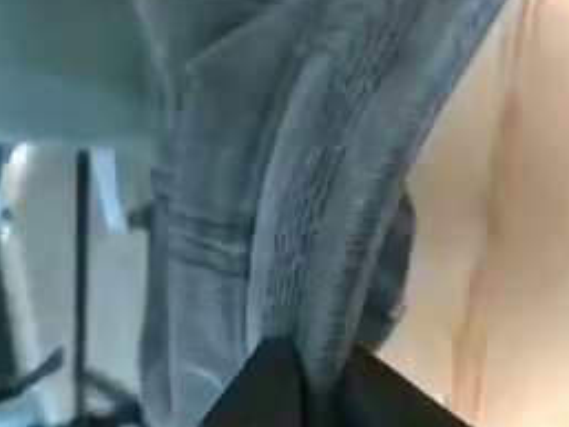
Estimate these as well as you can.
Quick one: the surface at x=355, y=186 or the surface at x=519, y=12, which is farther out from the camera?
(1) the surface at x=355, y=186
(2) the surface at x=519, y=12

2

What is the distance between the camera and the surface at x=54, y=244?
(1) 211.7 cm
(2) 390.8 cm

1

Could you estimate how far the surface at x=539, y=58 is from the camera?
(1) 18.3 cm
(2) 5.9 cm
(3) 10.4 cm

1

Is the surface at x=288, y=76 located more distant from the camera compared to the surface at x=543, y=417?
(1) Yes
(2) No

2

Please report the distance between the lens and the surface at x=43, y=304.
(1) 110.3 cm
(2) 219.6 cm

2

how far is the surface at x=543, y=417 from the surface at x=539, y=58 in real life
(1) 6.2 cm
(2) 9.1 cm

2

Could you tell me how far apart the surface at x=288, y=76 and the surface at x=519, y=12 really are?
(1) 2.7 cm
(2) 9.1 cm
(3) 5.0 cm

2

